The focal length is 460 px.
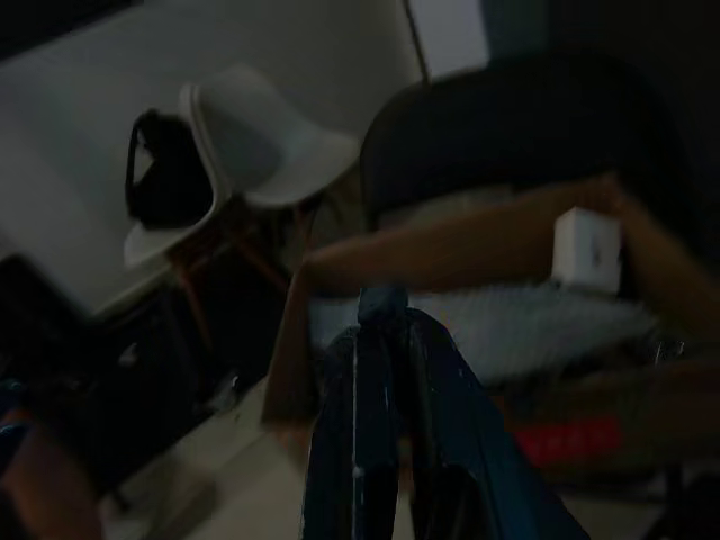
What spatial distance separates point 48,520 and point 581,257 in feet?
3.33

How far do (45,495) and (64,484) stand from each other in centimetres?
3.1

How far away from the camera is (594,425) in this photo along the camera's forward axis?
0.37 m

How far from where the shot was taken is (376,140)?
0.68 metres

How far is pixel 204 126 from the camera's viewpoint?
128.1cm

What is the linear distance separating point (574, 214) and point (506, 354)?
25.0 cm

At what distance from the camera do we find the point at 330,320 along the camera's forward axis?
1.968 ft

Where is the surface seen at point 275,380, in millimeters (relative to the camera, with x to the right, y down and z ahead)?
(-90, 125, 489)

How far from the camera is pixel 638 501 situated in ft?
2.62

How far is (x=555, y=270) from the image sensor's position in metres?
0.54

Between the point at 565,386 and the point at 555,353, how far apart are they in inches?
1.33

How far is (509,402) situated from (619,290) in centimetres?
24.4

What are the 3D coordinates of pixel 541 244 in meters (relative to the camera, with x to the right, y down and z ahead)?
(0.239, -0.025, 0.596)

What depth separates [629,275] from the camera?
0.52 meters

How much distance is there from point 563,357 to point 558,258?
20.4 cm

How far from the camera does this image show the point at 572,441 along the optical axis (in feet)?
1.28

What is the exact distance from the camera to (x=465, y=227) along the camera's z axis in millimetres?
597

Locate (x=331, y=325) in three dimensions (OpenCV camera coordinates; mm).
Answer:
(-36, 80, 592)
